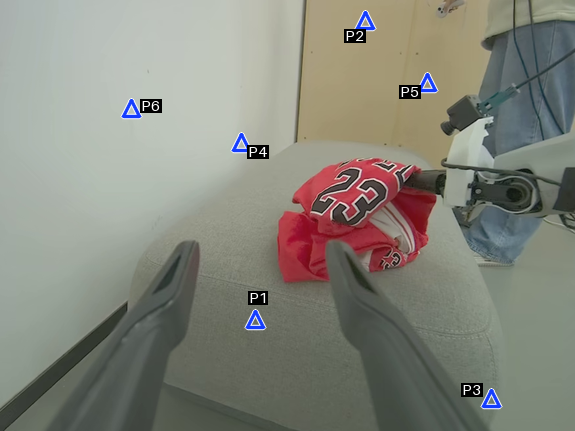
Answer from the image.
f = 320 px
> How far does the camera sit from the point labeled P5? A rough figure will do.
It's roughly 190 centimetres from the lens.
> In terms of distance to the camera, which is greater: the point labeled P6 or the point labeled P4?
The point labeled P4 is farther.
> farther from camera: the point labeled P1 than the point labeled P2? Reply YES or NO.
NO
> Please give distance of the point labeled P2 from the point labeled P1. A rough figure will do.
~195 centimetres
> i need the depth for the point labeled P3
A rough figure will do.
Approximately 39 centimetres.
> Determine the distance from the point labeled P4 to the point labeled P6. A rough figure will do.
My estimate is 63 centimetres.
